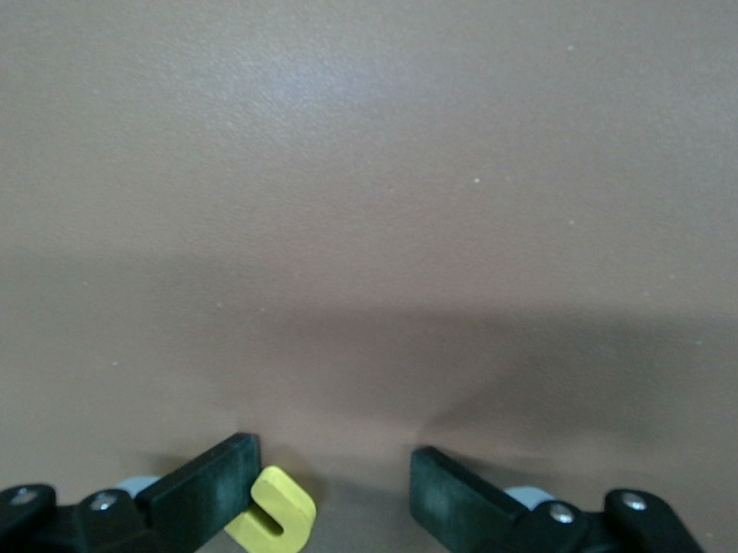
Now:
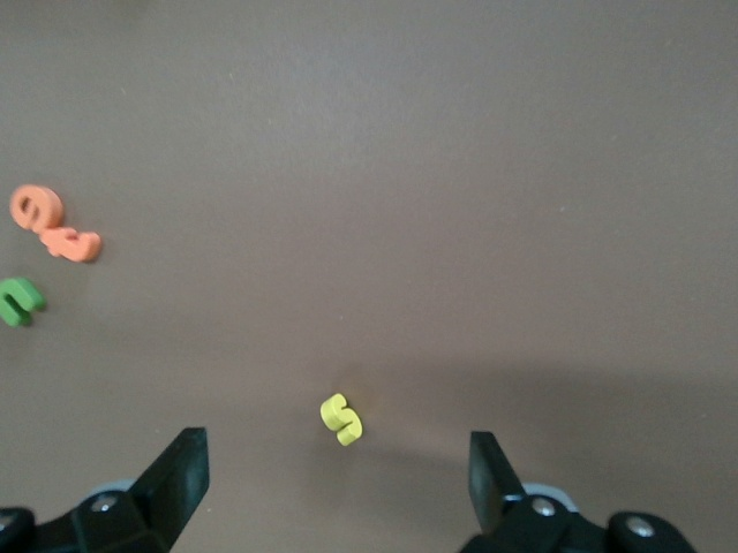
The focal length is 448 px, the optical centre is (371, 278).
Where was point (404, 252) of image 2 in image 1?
[209, 254]
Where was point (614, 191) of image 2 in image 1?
[570, 148]
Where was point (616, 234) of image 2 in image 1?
[573, 227]
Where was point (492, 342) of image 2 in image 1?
[361, 410]
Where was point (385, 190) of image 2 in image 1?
[173, 144]
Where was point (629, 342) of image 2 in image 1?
[590, 416]
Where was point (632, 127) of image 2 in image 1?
[607, 26]
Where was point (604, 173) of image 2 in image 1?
[555, 114]
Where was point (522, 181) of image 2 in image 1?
[409, 128]
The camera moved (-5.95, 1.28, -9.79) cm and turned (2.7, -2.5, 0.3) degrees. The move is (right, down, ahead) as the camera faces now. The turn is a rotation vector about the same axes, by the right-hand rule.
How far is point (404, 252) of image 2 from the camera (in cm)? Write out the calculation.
Same point in image 1: (209, 254)
Lens distortion: small
Without the rotation = (209, 254) rotated by (-2.7, 2.5, -0.3) degrees = (231, 276)
Parallax in x = 231 - 404 = -173 px
Pixels from centre = 231 - 371 = -140 px
Depth = (focal length * move right - pixels from centre * move ahead) / parallax = (448 * (-5.95) - (-140) * (-9.79)) / (-173) = (-2665.6 - 1370.6) / (-173) = -4036.2 / (-173) = 23.3 cm
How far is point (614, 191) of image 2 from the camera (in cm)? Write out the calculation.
Same point in image 1: (570, 148)
Lens distortion: small
Without the rotation = (570, 148) rotated by (-2.7, 2.5, -0.3) degrees = (591, 167)
Parallax in y = 167 - 191 = -24 px
Pixels from centre = 167 - 278 = -111 px
Depth = (focal length * move down - pixels from centre * move ahead) / parallax = (448 * 1.28 - (-111) * (-9.79)) / (-24) = (573.44 - 1086.69) / (-24) = -513.25 / (-24) = 21.4 cm
